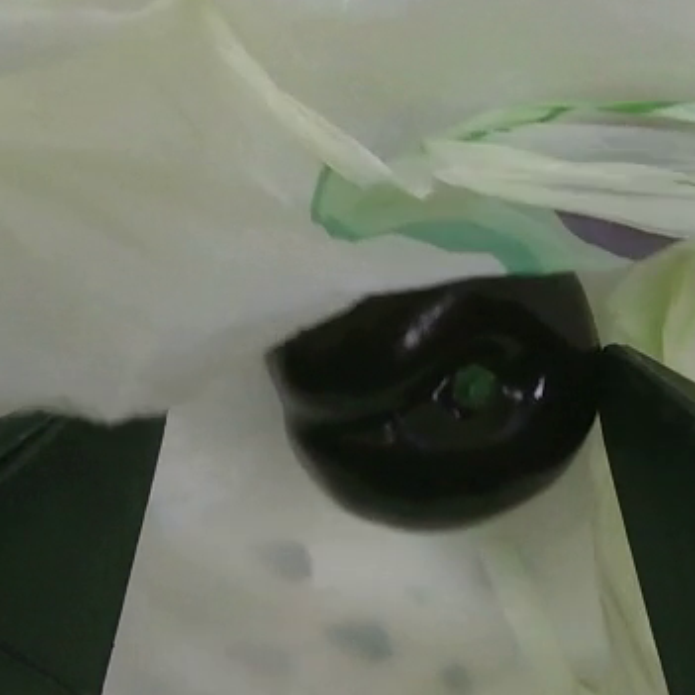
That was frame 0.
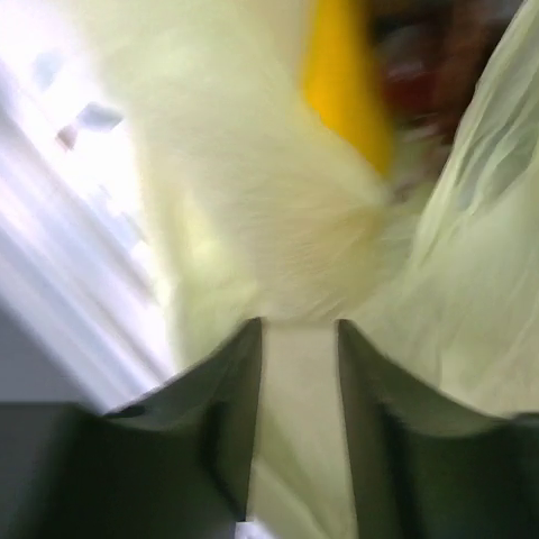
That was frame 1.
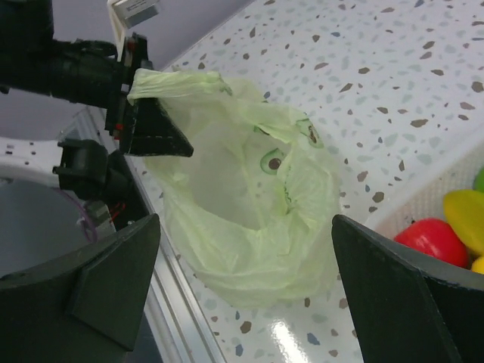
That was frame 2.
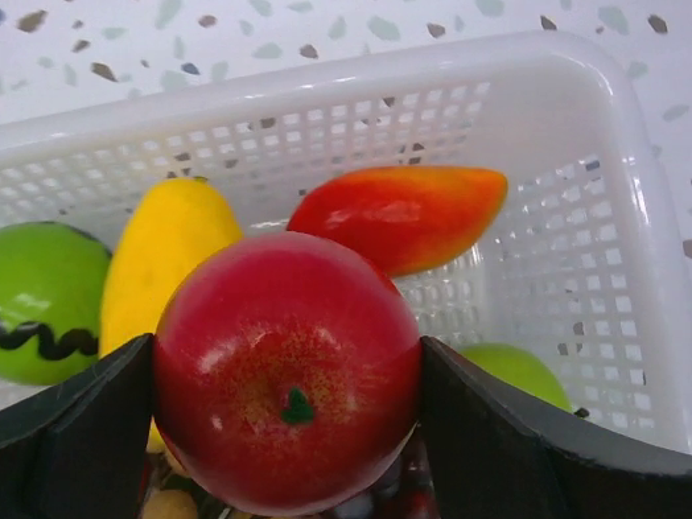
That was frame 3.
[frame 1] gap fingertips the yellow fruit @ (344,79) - 8.8 centimetres.
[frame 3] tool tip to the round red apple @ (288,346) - 3.5 centimetres.
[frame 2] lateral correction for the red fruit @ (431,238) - Right by 20.7 centimetres.
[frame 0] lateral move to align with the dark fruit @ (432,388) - Right by 0.9 centimetres.
